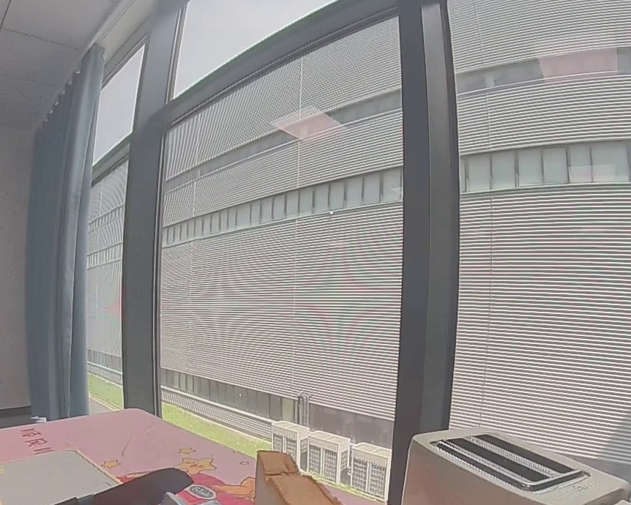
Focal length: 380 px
more remote of the spot at pixel (299, 186) and the spot at pixel (124, 273) - the spot at pixel (124, 273)
3D dist the spot at pixel (299, 186) to the spot at pixel (87, 396) - 186 centimeters
3D dist the spot at pixel (626, 266) to the spot at pixel (592, 131) - 28 centimeters
point-to-point distance the spot at pixel (303, 105)–the spot at pixel (450, 440) - 112 centimeters
